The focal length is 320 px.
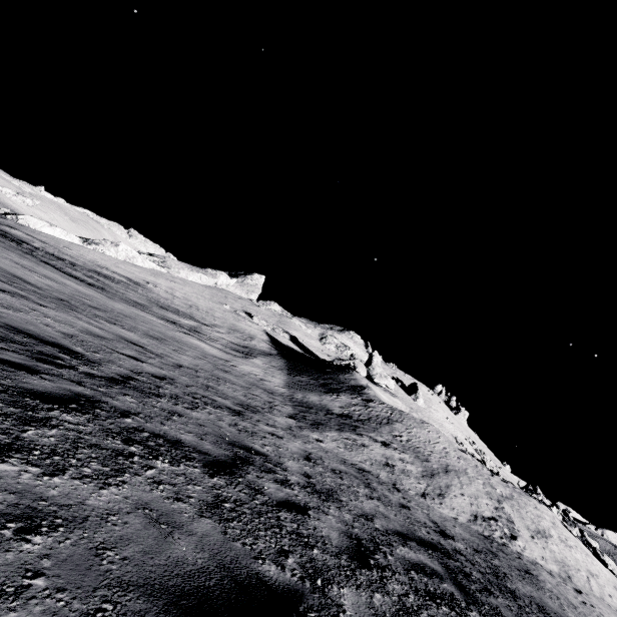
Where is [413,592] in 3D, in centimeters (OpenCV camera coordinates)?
(125, 340, 378)

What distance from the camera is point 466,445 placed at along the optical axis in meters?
47.2

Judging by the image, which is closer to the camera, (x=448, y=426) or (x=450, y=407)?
(x=448, y=426)

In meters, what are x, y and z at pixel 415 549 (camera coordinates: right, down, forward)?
(1.90, 4.30, 5.63)

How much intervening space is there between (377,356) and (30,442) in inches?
1350

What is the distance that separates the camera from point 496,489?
16337mm

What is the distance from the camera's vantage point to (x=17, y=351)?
479 cm

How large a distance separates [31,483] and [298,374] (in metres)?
20.6

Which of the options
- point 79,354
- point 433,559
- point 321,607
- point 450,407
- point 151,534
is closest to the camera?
point 151,534

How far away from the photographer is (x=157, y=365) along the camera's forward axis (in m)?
8.88

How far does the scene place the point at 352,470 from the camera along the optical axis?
952cm

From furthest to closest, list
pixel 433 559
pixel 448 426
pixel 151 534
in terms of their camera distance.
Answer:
pixel 448 426, pixel 433 559, pixel 151 534

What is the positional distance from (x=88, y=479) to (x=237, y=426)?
4.99 metres

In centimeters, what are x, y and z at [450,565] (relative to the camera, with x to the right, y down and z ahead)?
(261, 475, 583)

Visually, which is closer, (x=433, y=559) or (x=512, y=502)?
(x=433, y=559)

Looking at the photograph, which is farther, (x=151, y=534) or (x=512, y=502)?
(x=512, y=502)

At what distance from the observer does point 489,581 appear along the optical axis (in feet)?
20.4

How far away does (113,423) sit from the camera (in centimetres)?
390

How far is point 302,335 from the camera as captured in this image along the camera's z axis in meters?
47.5

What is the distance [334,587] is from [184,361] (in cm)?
974

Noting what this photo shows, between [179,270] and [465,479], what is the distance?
36943 mm

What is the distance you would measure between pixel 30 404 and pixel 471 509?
14.7 m

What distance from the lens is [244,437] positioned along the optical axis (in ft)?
22.5
